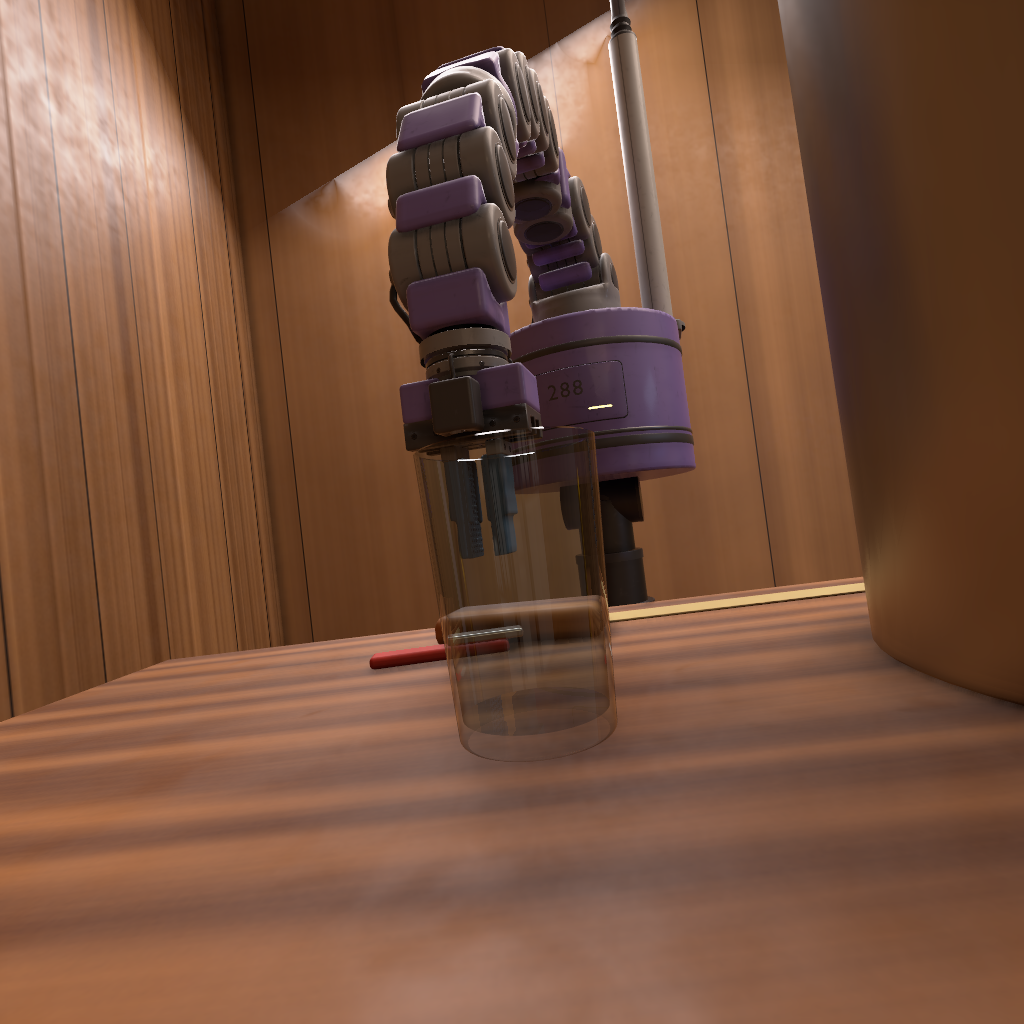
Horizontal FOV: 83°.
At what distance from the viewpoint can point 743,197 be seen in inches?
82.58

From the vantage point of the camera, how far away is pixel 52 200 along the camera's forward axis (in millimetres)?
1210

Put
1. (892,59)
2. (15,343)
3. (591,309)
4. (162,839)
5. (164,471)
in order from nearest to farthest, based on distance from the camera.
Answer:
(162,839), (892,59), (591,309), (15,343), (164,471)

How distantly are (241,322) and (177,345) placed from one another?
1.550ft

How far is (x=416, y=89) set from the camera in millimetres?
2125

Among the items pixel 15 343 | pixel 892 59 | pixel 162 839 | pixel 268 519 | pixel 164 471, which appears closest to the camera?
pixel 162 839

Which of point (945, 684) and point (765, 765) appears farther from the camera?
point (945, 684)

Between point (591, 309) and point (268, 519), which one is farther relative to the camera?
point (268, 519)

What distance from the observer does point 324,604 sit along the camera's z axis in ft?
6.81

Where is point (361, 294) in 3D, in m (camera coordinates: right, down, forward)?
(-0.545, -0.787, 2.106)

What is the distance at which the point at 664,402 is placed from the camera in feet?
3.05

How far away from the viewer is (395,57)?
2130 millimetres

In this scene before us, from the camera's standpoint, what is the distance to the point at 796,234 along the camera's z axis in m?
2.09

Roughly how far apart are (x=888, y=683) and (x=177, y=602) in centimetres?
160.0

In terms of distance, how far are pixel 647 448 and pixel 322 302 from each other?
163.7cm

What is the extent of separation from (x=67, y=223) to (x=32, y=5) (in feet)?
1.47

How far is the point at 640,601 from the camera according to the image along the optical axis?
1015 millimetres

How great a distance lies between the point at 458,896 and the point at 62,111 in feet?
5.84

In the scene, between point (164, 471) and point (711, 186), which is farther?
point (711, 186)

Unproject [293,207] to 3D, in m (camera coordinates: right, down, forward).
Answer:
(-0.796, -1.109, 2.118)

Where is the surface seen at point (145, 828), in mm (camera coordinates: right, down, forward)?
(-113, 98, 179)

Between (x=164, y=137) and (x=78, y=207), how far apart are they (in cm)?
57.0

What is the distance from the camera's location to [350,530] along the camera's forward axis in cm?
208.1
